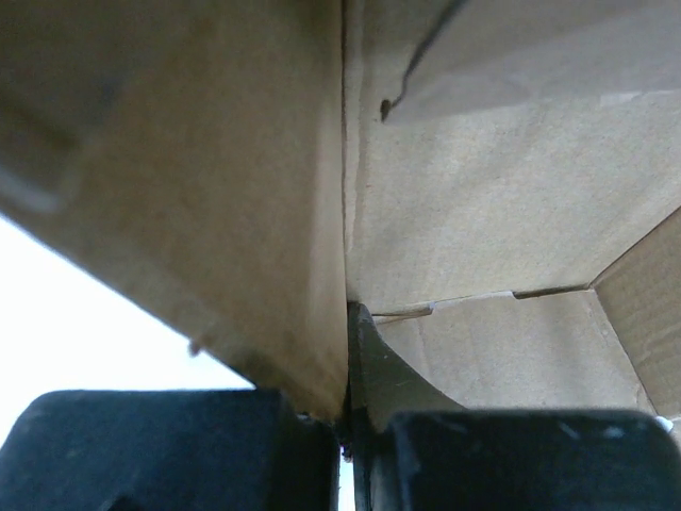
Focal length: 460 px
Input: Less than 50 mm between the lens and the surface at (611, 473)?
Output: Yep.
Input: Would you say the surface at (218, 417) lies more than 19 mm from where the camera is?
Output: Yep.
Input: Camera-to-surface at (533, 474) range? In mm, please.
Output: 30 mm.
